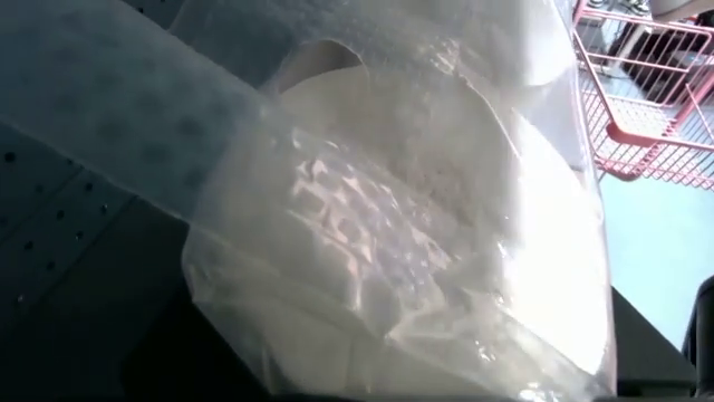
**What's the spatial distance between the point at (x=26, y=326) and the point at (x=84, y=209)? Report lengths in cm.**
It's about 8.0 centimeters.

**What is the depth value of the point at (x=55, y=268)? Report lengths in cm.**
Around 24.9 centimeters.

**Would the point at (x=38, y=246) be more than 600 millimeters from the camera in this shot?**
no

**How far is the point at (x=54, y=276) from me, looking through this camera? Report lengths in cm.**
Around 24.9 centimeters.

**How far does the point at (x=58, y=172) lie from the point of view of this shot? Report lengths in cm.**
I'd say 23.6 centimeters.

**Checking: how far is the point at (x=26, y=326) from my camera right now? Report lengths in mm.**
Approximately 234 millimeters.

